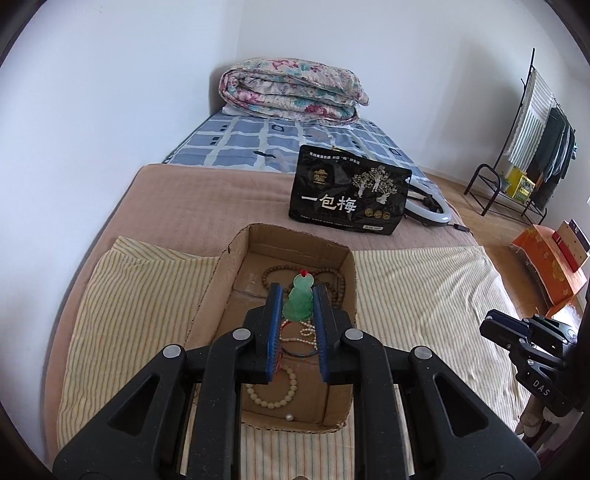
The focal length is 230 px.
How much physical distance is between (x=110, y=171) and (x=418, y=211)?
2.395ft

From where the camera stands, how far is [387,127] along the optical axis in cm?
153.4

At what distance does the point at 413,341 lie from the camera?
0.293 metres

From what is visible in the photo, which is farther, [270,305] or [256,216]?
[256,216]

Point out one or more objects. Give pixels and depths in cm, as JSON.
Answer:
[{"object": "carved green jade pendant", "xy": [299, 300], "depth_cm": 12.0}]

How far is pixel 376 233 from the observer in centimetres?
47.3

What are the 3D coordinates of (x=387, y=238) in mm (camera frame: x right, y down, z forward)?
(199, 13, 470)

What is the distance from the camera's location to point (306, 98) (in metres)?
0.984

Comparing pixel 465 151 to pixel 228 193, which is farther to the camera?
pixel 465 151

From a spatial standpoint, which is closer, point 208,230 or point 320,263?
point 320,263

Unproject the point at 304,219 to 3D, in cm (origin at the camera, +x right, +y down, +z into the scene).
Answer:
(1.7, -2.6, 45.9)

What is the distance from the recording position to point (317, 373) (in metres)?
0.243

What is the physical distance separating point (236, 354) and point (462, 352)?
0.418 m

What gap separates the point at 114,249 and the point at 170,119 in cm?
48.1

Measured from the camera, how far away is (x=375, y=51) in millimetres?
1126

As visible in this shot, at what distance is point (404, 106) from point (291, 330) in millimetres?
1780

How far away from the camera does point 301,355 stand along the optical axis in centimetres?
25.8

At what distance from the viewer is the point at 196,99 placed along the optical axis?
2.453ft
